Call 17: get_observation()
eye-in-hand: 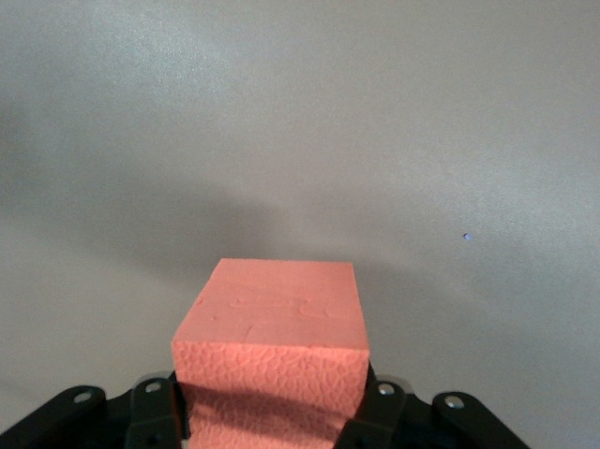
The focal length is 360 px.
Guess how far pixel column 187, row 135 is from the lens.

24.4 centimetres

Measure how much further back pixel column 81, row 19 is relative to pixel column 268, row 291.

9.3 centimetres

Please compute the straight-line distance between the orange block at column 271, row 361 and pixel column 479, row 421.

6.0 centimetres

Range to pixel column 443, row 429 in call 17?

10.1 centimetres

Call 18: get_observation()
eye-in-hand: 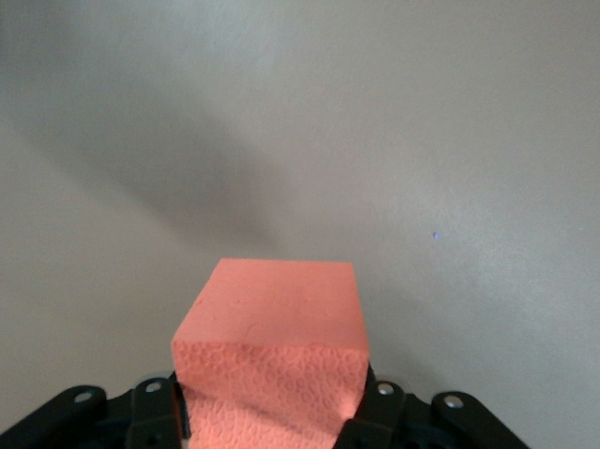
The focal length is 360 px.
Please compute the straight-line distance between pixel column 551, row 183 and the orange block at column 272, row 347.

26.3 centimetres

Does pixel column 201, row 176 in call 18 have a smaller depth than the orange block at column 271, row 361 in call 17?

no

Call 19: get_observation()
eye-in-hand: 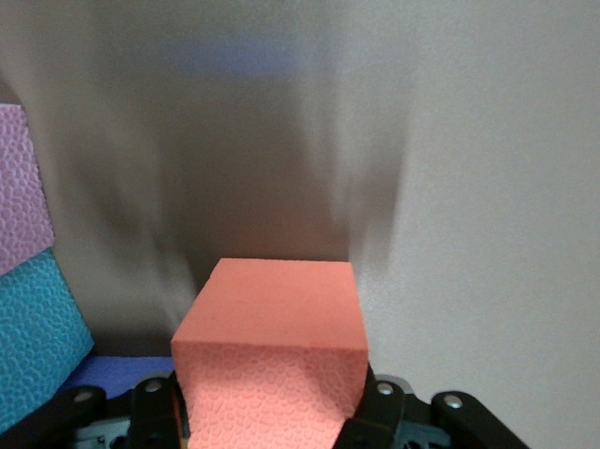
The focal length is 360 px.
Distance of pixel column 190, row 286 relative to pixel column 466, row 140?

13.7 centimetres

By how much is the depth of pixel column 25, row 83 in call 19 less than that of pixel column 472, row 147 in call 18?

12.8 centimetres

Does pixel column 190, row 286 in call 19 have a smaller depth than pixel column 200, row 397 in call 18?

no

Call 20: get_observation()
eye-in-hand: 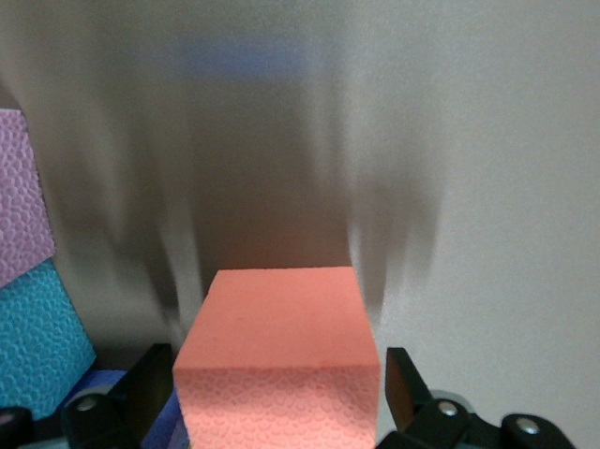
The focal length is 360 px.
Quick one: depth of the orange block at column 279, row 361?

10.3 centimetres

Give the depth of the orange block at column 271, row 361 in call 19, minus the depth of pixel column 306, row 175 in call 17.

-13.8 centimetres

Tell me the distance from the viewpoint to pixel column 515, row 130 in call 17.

23.2 centimetres

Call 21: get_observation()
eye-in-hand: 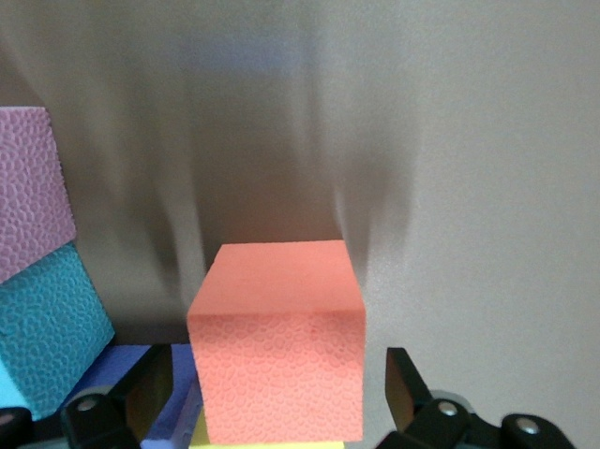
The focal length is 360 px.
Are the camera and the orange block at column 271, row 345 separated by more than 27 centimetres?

no

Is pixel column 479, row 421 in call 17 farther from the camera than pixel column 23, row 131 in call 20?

no

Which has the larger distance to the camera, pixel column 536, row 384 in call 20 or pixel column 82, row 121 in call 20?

pixel column 536, row 384 in call 20

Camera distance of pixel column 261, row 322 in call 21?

11.9 centimetres

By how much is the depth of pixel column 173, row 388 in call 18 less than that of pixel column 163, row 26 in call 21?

2.9 centimetres

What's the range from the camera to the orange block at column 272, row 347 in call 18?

10.7 centimetres

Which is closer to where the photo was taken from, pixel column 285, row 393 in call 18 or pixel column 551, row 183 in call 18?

pixel column 285, row 393 in call 18

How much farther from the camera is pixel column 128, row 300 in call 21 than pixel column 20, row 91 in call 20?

5.5 centimetres

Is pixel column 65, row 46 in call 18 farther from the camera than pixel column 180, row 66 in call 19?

yes

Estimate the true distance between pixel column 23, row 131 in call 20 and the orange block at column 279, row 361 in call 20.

12.8 centimetres

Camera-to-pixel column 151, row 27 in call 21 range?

14.2 centimetres

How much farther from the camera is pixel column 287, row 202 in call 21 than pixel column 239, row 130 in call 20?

3.1 centimetres

